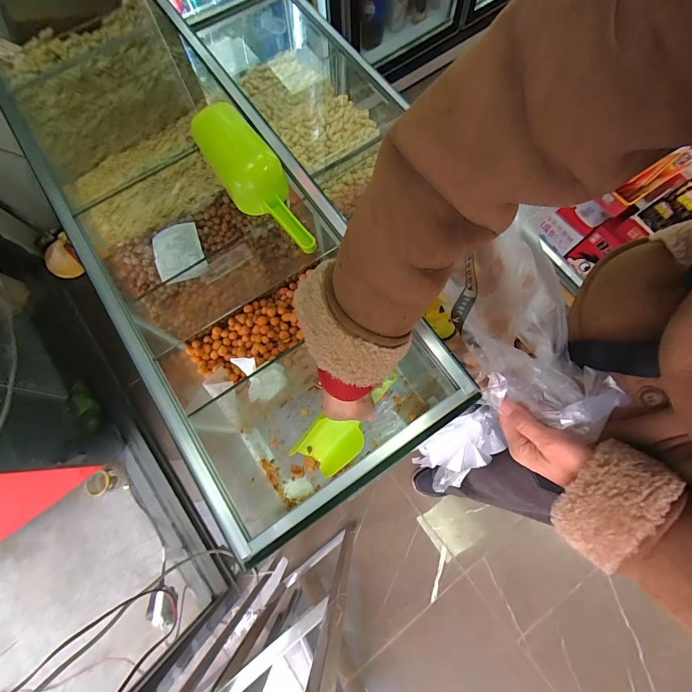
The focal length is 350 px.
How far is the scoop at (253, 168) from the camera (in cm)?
43.9
